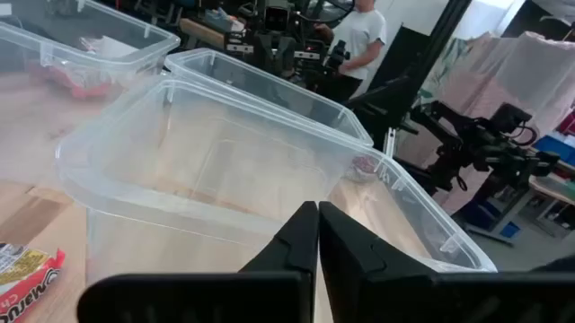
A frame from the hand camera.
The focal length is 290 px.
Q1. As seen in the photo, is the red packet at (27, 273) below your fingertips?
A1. Yes.

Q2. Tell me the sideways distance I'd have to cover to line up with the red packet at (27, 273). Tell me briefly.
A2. Best guess: 0.198 m left.

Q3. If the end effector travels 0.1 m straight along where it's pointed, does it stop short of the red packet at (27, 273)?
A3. No

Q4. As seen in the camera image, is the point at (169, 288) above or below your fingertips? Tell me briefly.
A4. The point at (169, 288) appears below the fingertips in the camera image.

